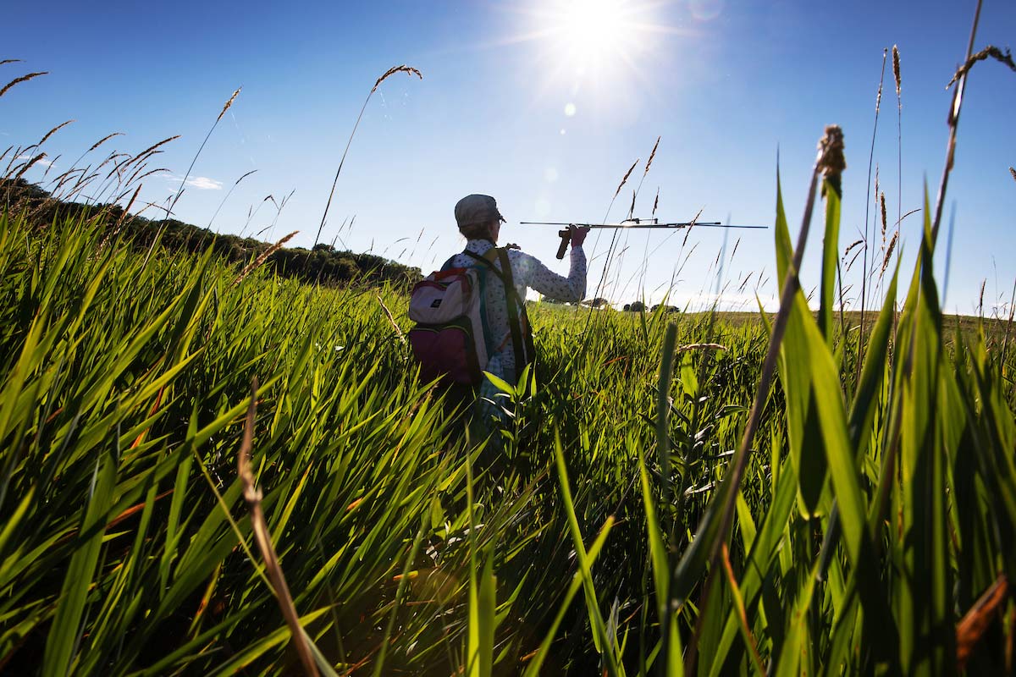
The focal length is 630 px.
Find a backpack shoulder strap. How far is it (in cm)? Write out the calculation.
Location: (511, 304)
Opposite edges: (493, 248), (528, 362)
Span in pixels = √((528 − 493)² + (362 − 248)²) = 119 px
Physical span ≈ 52.2 cm
Depth = focal length × physical span / span in pixels = 630 × 52.2 / 119 = 276.4 cm
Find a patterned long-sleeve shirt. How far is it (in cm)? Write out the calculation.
Location: (521, 280)
Opposite edges: (487, 315), (581, 249)
Span in pixels = √((581 − 487)² + (315 − 249)²) = 115 px
Physical span ≈ 58.6 cm
Depth = focal length × physical span / span in pixels = 630 × 58.6 / 115 = 321.0 cm
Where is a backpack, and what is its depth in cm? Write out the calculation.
Location: (463, 321)
Opposite edges: (433, 380), (496, 248)
Span in pixels = √((496 − 433)² + (380 − 248)²) = 146 px
Physical span ≈ 61.7 cm
Depth = focal length × physical span / span in pixels = 630 × 61.7 / 146 = 266.2 cm
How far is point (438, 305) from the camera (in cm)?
265.9
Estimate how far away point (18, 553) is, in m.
0.850
